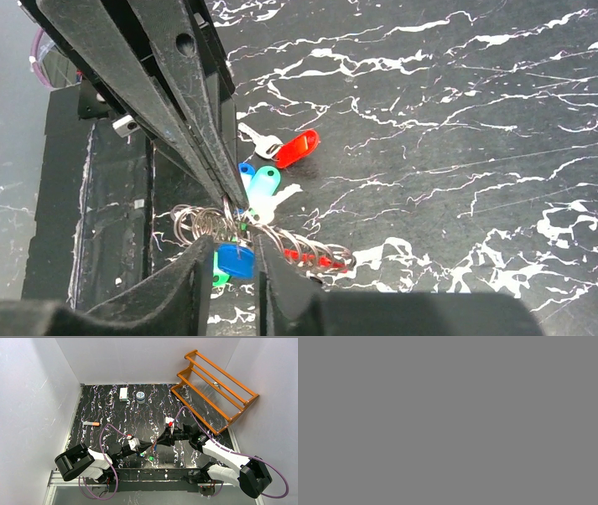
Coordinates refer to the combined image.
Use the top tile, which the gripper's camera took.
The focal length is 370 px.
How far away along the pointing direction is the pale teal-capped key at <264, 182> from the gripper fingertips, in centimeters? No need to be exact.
14 centimeters

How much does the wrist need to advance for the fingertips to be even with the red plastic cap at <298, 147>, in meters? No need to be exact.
0.15 meters

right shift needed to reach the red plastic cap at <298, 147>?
yes

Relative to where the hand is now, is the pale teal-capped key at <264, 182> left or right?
right

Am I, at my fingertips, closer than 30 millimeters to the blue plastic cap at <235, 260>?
no

